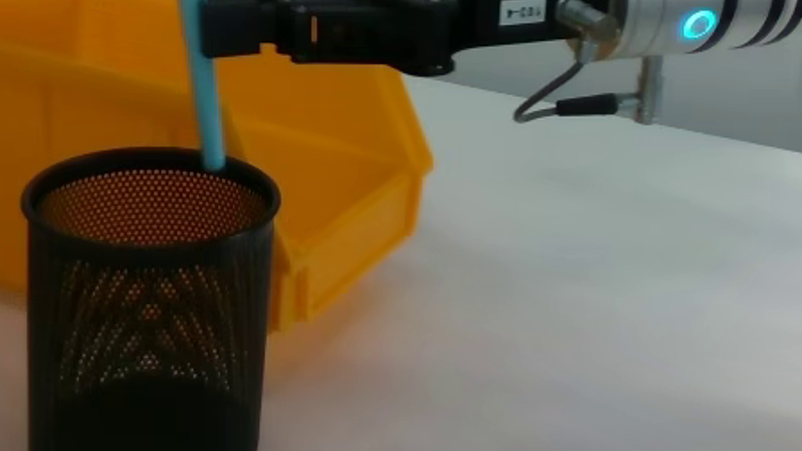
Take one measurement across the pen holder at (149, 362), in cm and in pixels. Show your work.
Real size: about 7.6 cm
Edges: (27, 334), (267, 334)
Apparent size = 267 - 27 = 240 px
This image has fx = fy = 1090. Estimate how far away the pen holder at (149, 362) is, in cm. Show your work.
Depth = focal length * real size / apparent size = 1090 * 7.6 / 240 = 34.5 cm
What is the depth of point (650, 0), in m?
0.365
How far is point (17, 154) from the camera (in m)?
0.461
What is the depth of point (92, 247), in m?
0.328
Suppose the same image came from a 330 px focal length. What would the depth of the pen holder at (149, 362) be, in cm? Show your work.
Depth = focal length * real size / apparent size = 330 * 7.6 / 240 = 10.4 cm
